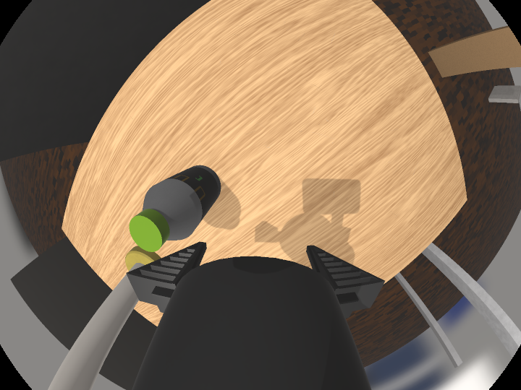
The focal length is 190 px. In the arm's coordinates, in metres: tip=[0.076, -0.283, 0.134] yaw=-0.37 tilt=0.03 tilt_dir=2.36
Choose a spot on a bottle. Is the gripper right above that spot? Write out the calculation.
Bottle: pixel (175, 207)
Spot straight below the gripper: (261, 190)
Error right in the picture ≈ -0.065 m
Error up in the picture ≈ 0.015 m (measured parallel to the ground, though from here the point appears below the landing spot)
Picture right, in the arm's axes = (cos(yaw), sin(yaw)) = (cos(-0.37), sin(-0.37)) = (0.932, -0.362)
Picture up, in the arm's axes = (-sin(yaw), cos(yaw)) = (0.362, 0.932)
Move = error right × picture right + error up × picture up = -0.065 × (0.932, -0.362) + 0.015 × (0.362, 0.932) = (-0.055, 0.038) m
Target = tip + move = (0.076, -0.283) + (-0.055, 0.038) = (0.021, -0.245) m
Distance to move = √((-0.055)² + 0.038²) = 0.067 m
Lined up (within 0.02 m)? 0.067 ≥ 0.02, so no
